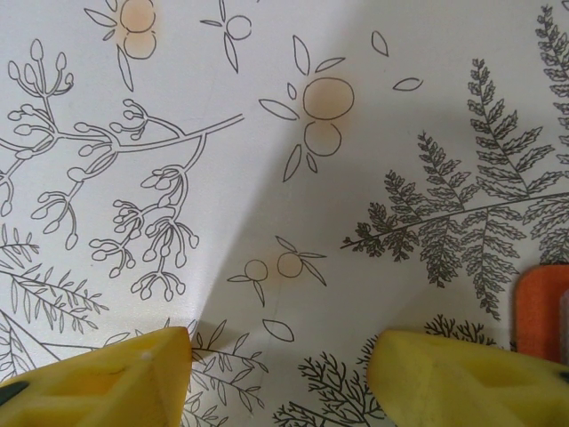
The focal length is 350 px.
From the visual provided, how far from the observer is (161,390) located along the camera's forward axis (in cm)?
7.5

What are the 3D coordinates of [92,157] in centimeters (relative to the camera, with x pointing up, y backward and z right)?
(1.6, -9.8, -5.6)

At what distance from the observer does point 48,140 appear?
100 millimetres

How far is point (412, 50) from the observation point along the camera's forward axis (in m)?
0.084

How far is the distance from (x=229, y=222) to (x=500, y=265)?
6.8 cm

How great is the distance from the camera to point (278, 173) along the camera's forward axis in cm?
9.0

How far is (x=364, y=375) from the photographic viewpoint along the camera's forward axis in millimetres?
88

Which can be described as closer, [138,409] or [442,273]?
[138,409]

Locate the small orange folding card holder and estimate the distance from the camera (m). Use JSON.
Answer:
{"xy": [541, 303], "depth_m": 0.080}

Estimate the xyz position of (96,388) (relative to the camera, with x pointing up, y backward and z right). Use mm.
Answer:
(-37, -73, -41)

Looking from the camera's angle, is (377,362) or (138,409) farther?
(377,362)

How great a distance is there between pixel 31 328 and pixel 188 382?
5.2 centimetres

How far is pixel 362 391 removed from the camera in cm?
8.9

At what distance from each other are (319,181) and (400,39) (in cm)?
4.0

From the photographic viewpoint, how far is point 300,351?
9.1 centimetres

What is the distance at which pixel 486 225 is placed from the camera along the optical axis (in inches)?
3.25
